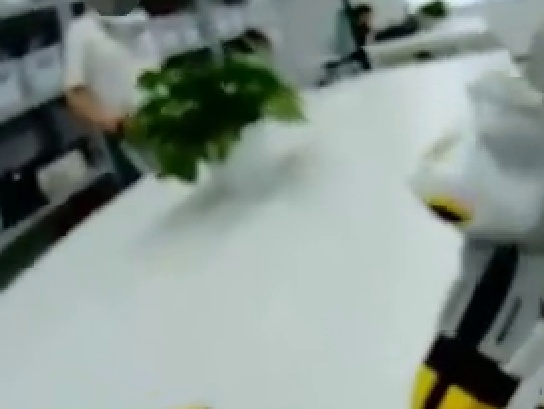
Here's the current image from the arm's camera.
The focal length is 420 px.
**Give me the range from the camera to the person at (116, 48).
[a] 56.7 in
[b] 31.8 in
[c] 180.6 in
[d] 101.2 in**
a

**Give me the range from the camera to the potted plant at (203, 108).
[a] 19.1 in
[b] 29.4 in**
b

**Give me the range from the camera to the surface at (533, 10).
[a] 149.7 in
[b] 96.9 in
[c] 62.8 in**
a

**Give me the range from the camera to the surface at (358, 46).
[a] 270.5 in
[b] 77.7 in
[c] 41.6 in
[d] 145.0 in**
b

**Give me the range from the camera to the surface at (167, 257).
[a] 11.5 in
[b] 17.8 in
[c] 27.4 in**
c

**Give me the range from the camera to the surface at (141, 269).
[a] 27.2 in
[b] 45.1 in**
a

